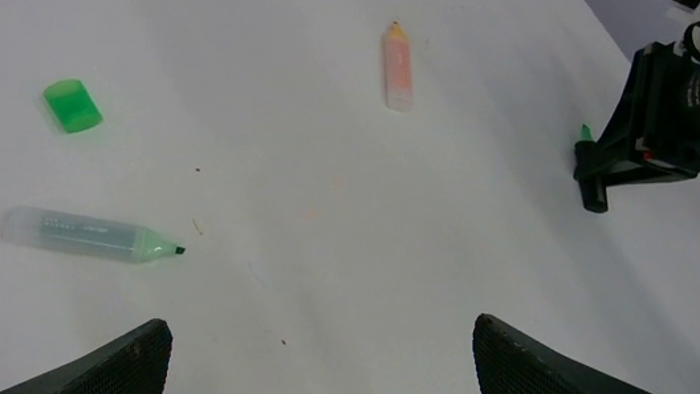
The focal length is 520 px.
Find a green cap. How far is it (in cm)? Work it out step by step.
Pixel: (69, 101)
Edge pixels: (58, 82), (85, 129)
Apparent span = sqrt((85 - 58)^2 + (129 - 82)^2) = 54 px
Physical span ≈ 3.7 cm
Distance = focal length * physical span / apparent span = 520 * 3.7 / 54 = 35.6 cm
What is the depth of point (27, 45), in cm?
36.3
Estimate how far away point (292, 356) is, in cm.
34.2
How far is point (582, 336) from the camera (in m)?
0.435
